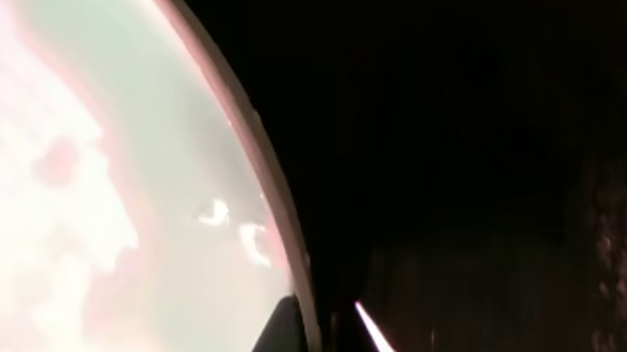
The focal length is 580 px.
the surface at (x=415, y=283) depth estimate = 114 millimeters
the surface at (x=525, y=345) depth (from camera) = 114 millimeters
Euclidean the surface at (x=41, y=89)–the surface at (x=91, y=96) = 10 millimeters
